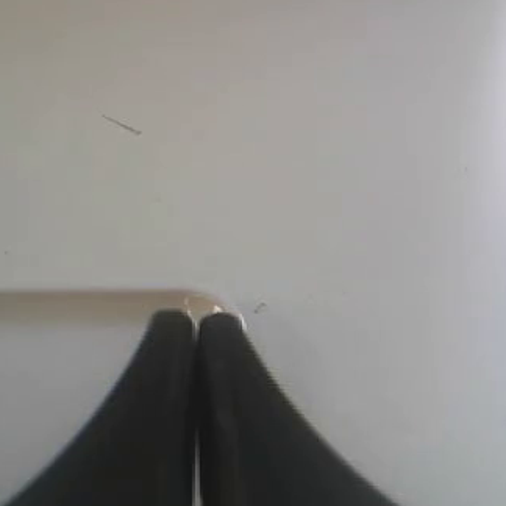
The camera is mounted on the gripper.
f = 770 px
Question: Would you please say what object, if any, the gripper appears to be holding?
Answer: No object is visibly held

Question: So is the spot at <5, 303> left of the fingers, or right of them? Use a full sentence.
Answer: The spot at <5, 303> is positioned to the gripper's left.

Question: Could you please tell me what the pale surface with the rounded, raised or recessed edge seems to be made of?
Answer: Possibly smooth plastic or painted metal

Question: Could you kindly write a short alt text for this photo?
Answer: Two dark gripper fingers point toward a pale, lightly marked surface with a rounded edge at the lower left.

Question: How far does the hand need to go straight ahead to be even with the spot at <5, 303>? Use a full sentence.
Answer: Along where the gripper points, the separation between its tips and the spot at <5, 303> is 23cm.

